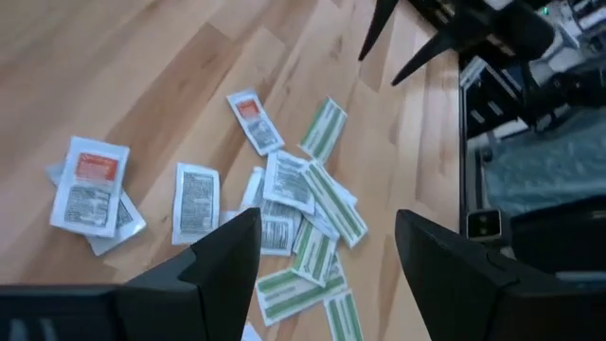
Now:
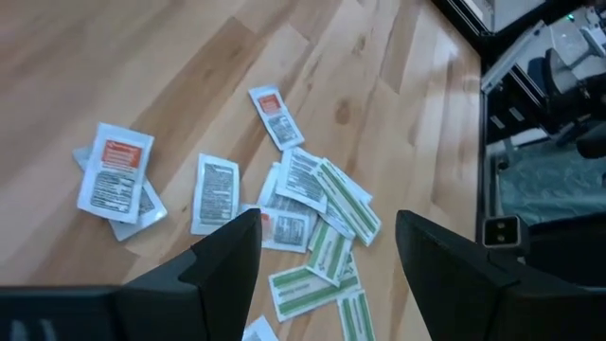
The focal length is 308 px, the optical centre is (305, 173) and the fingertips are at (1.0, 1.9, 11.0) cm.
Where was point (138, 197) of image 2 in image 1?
[115, 210]
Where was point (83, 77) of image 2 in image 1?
[53, 90]
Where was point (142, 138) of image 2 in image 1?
[117, 150]
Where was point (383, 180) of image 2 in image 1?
[365, 180]
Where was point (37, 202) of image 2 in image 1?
[7, 221]
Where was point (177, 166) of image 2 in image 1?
[155, 176]
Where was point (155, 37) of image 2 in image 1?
[127, 47]
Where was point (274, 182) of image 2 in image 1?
[256, 187]
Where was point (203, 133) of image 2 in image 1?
[180, 142]
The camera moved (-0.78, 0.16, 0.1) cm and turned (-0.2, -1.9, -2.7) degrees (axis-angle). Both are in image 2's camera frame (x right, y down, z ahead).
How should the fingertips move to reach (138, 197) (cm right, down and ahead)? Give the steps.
Match in image 1: (115, 210)
Lens distortion: small
With the camera's turn undone = (115, 210) rotated by (0.2, 1.9, 2.7) degrees = (127, 200)
Shift in x = 127 - 138 = -11 px
Pixels from centre = 127 - 305 = -178 px
Depth = (focal length · move right - pixels from centre · move ahead) / shift = (308 · (-0.78) - (-178) · 0.1) / (-11) = (-240.24 - (-17.8)) / (-11) = -222.44 / (-11) = 20.2 cm
Right of the camera = (x - centre x) · depth / focal length = (138 - 305) · 20.2 / 308 = -11.0 cm
Down from the camera = (y - centre y) · depth / focal length = (197 - 173) · 20.2 / 308 = 1.6 cm
From the fingertips = (right, down, depth) - fingertips = (-11.0, 1.6, 20.2) - (1.0, 1.9, 11.0) = (-12.0, -0.3, 9.2) cm
Would closing now pinch that exact spot? no
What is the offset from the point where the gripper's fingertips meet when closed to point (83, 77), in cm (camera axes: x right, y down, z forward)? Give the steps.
Match in image 1: (53, 90)
Lens distortion: small
With the camera's turn undone = (53, 90) rotated by (0.2, 1.9, 2.7) degrees = (73, 80)
Shift in x = 73 - 83 = -10 px
Pixels from centre = 73 - 305 = -232 px
Depth = (focal length · move right - pixels from centre · move ahead) / shift = (308 · (-0.78) - (-232) · 0.1) / (-10) = (-240.24 - (-23.2)) / (-10) = -217.04 / (-10) = 21.7 cm
Right of the camera ≈ -15.8 cm
Down from the camera ≈ -6.9 cm
From the fingertips = (right, down, depth) - fingertips = (-15.8, -6.9, 21.7) - (1.0, 1.9, 11.0) = (-16.8, -8.8, 10.7) cm
Would closing now pinch that exact spot? no
